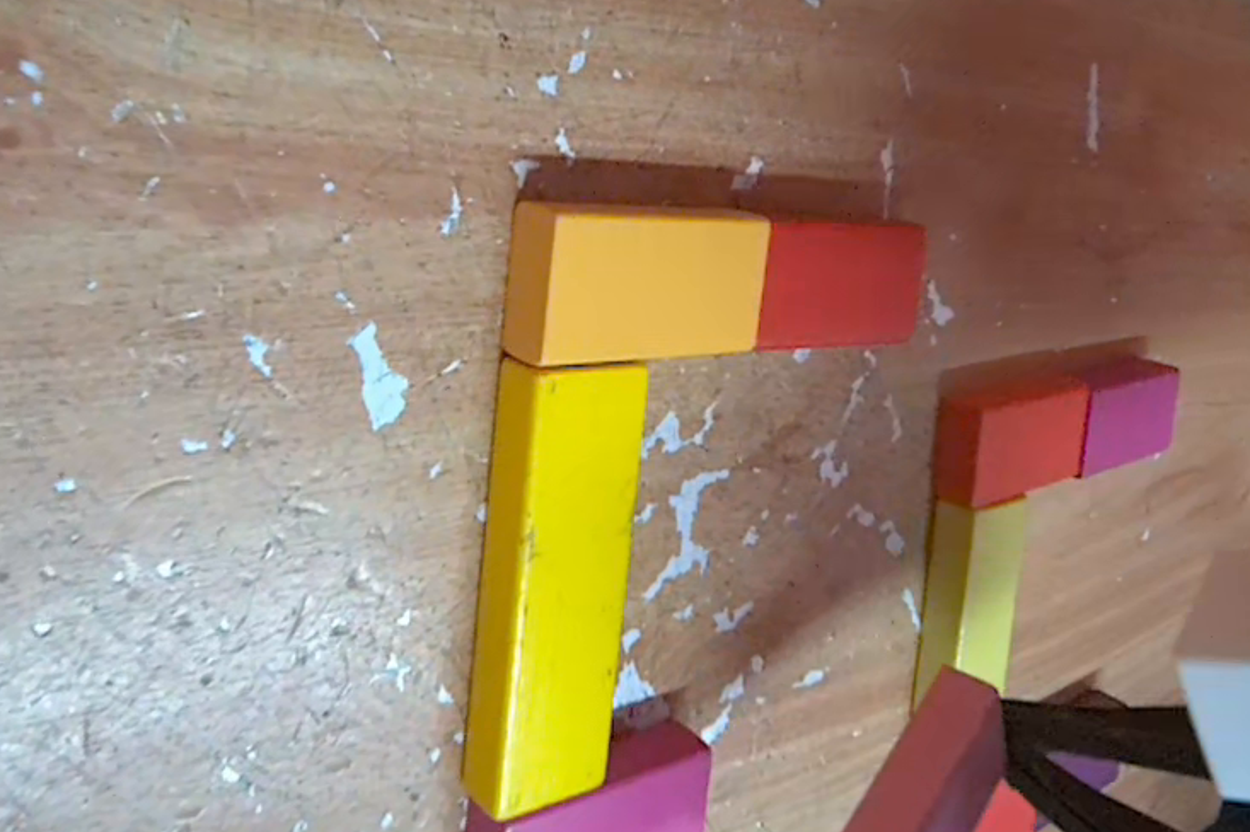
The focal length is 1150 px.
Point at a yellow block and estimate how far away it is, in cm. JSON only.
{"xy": [570, 415], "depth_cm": 23.3}
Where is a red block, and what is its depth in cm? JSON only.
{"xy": [843, 265], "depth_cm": 27.6}
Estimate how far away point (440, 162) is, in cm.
21.9
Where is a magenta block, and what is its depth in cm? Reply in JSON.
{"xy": [1138, 386], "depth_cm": 38.2}
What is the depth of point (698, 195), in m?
0.26
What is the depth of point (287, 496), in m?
0.21
